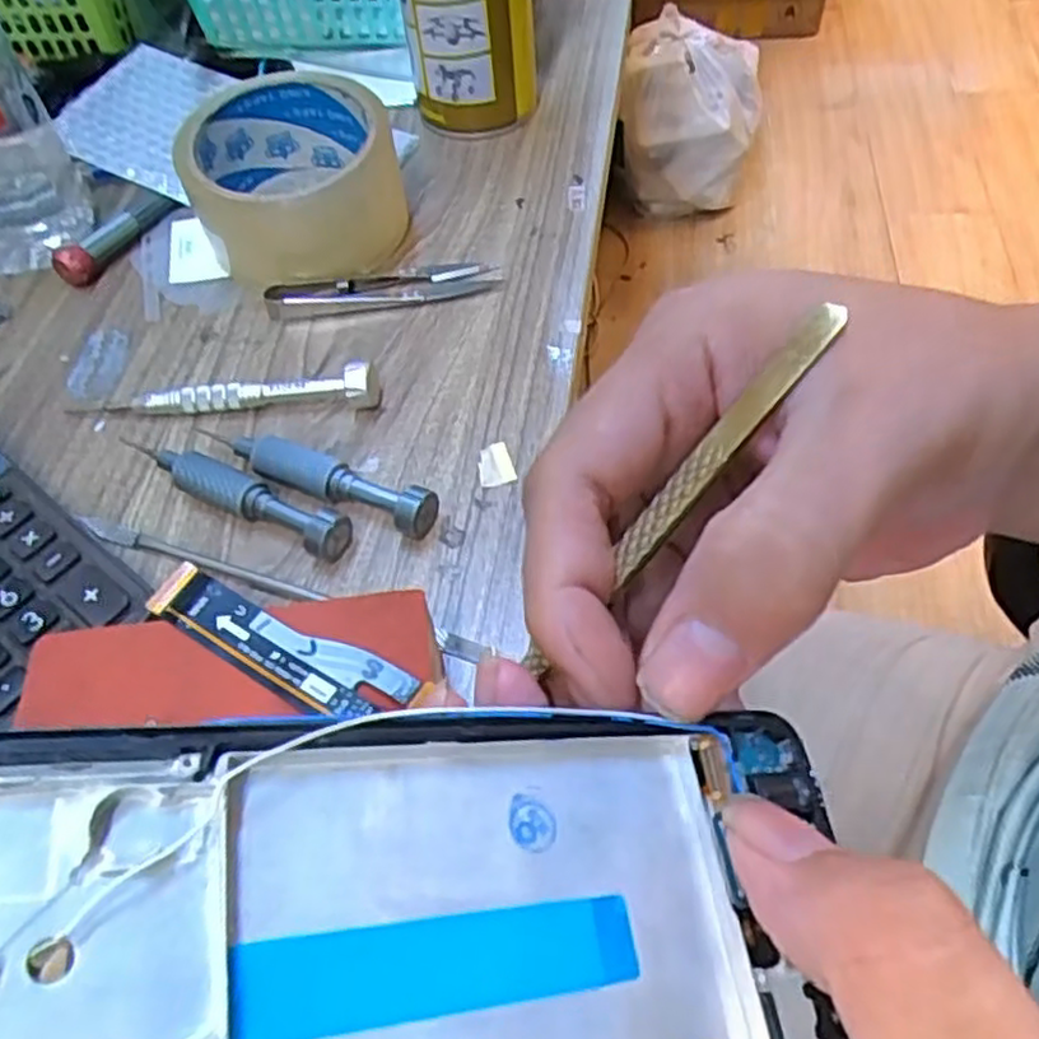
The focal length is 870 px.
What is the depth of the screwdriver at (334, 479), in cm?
32.4
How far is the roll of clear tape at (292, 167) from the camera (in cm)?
40.5
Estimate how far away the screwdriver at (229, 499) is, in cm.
32.2
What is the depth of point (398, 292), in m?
0.388
